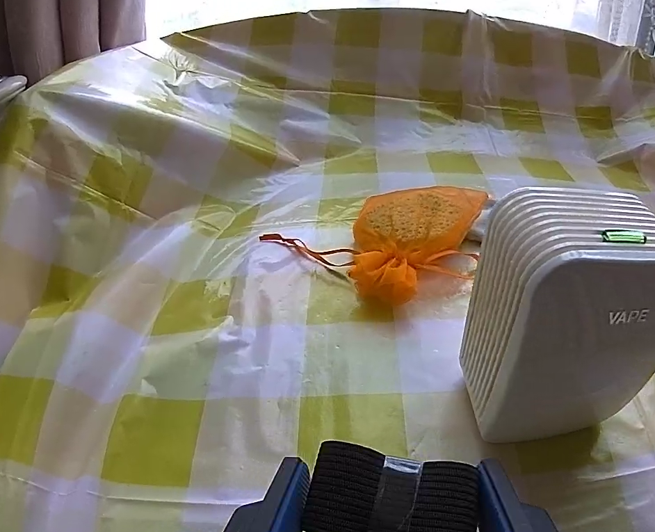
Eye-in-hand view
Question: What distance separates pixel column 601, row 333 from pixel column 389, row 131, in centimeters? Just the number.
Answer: 41.5

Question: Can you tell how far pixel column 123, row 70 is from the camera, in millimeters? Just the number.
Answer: 391

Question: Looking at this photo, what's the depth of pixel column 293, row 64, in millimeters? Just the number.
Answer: 521

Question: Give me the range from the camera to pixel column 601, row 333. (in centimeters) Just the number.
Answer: 13.2

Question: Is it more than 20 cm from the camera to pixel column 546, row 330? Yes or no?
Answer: No

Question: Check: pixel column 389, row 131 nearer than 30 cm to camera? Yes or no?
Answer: No

